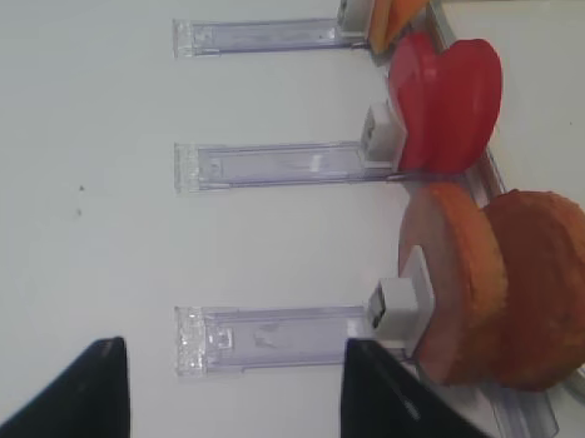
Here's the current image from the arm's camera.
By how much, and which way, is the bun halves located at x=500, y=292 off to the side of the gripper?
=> Right 11.0 centimetres.
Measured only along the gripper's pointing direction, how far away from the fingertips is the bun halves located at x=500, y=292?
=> About 12.0 centimetres.
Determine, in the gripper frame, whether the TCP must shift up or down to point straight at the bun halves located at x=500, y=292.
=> Down.
